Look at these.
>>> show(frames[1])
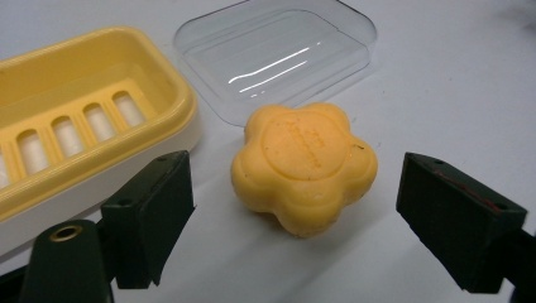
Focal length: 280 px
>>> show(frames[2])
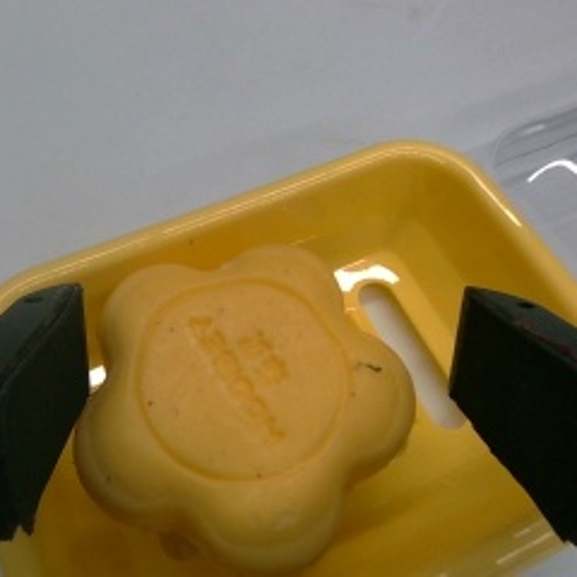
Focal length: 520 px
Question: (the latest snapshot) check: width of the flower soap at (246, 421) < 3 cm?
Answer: nope

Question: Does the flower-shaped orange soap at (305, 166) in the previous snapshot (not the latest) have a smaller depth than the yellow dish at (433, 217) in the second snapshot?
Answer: yep

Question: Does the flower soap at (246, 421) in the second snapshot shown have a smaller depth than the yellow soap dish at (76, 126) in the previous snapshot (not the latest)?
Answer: yep

